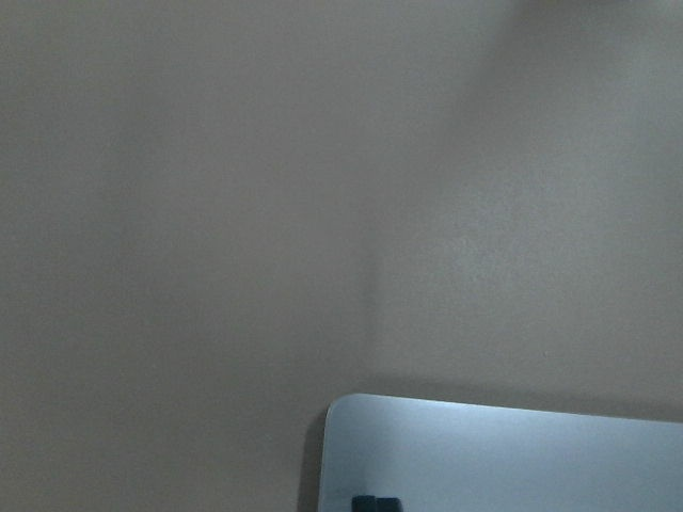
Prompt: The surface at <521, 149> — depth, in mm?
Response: 243 millimeters.

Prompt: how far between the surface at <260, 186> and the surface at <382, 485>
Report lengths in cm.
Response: 13.1 centimeters.

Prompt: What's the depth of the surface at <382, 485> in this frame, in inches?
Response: 7.0 inches.

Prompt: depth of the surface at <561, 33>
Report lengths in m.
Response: 0.271 meters.

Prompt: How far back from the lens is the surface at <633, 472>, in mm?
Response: 191 millimeters.

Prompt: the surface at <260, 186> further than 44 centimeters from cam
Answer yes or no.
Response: No.

